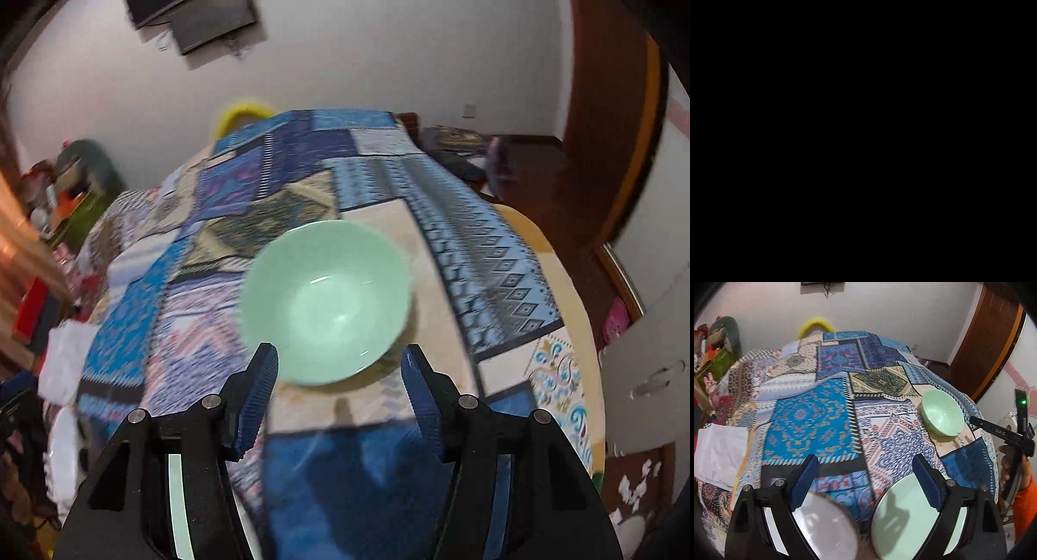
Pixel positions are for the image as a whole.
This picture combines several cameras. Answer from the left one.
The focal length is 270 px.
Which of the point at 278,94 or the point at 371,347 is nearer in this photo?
the point at 371,347

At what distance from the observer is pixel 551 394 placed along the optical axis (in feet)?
0.461

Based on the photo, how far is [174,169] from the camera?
1288 mm

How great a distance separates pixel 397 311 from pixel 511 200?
1333 millimetres

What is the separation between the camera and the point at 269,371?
0.101 metres

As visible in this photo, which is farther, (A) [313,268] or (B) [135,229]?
(B) [135,229]

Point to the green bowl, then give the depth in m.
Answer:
(326, 302), 0.261 m

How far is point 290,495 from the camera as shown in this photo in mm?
155

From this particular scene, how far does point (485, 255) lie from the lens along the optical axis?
0.212 m

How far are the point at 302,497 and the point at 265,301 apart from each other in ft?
0.582

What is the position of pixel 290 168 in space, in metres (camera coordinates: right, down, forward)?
(-0.093, -0.230, 0.479)

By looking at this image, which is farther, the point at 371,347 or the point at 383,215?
the point at 383,215

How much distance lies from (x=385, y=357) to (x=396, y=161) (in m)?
0.376

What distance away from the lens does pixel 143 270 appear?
48.2 centimetres

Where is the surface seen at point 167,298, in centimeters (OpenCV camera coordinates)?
(-23.8, 1.7, 31.7)

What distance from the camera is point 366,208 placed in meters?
0.376

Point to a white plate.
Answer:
(64, 452)

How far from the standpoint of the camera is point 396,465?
6.25 inches

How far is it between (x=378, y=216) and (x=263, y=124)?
50.8 cm
